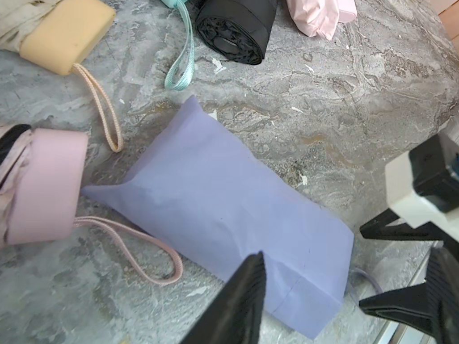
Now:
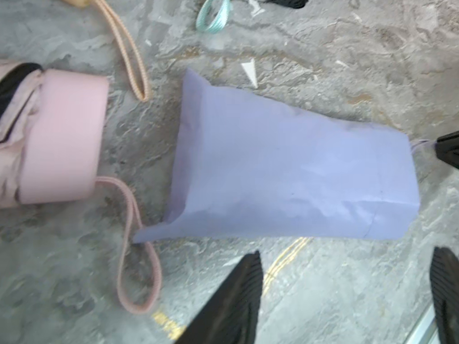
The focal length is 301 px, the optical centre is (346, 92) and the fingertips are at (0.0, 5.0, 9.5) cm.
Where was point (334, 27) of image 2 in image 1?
[289, 78]
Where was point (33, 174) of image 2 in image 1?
[21, 217]
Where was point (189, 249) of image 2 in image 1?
[154, 282]
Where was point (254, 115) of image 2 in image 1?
[215, 158]
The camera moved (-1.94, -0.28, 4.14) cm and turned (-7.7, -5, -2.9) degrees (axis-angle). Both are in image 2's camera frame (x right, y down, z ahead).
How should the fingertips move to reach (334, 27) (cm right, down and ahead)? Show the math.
Match in image 1: (289, 78)
Lens distortion: small
Corrected for the turn = (289, 78) rotated by (7.7, 5, 2.9) degrees = (317, 35)
Parallax in x = 317 − 334 = -17 px
Pixels from centre = 317 − 346 = -29 px
Depth = (focal length × move right − pixels from centre × move ahead) / parallax = (301 × (-1.94) − (-29) × 4.14) / (-17) = (-583.94 − (-120.06)) / (-17) = -463.88 / (-17) = 27.3 cm
Right of the camera ≈ -1.2 cm
Down from the camera ≈ -5.5 cm
From the fingertips = (right, down, depth) − fingertips = (-1.2, -5.5, 27.3) − (0.0, 5.0, 9.5) = (-1.2, -10.5, 17.8) cm
Would closing now pinch that exact spot? no
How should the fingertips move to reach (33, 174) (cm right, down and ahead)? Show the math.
Match in image 1: (21, 217)
Lens distortion: small
Corrected for the turn = (21, 217) rotated by (7.7, 5, 2.9) degrees = (80, 150)
Parallax in x = 80 − 33 = 47 px
Pixels from centre = 80 − 346 = -266 px
Depth = (focal length × move right − pixels from centre × move ahead) / parallax = (301 × (-1.94) − (-266) × 4.14) / 47 = (-583.94 − (-1101.24)) / 47 = 517.3 / 47 = 11.0 cm
Right of the camera ≈ -11.5 cm
Down from the camera ≈ 2.8 cm
From the fingertips = (right, down, depth) − fingertips = (-11.5, 2.8, 11.0) − (0.0, 5.0, 9.5) = (-11.5, -2.2, 1.5) cm
Would closing now pinch that exact spot? no
